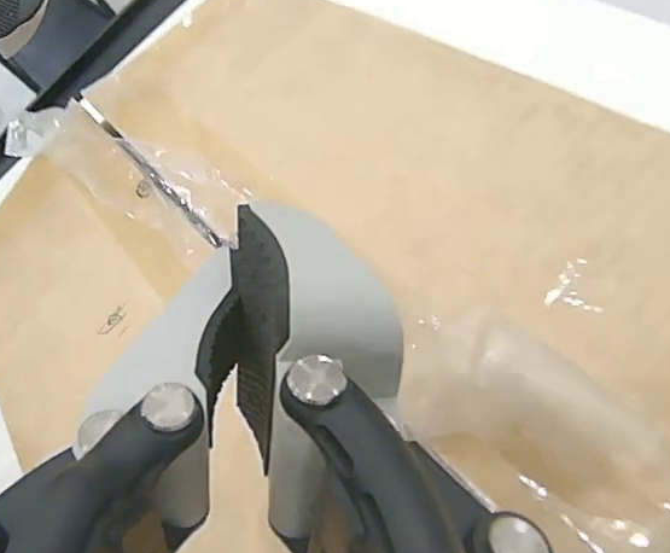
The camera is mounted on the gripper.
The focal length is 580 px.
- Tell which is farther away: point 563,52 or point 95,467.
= point 563,52
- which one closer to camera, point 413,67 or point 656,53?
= point 656,53
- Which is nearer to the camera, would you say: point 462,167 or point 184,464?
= point 184,464
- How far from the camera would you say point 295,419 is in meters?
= 0.080
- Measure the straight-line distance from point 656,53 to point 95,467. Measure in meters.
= 0.416
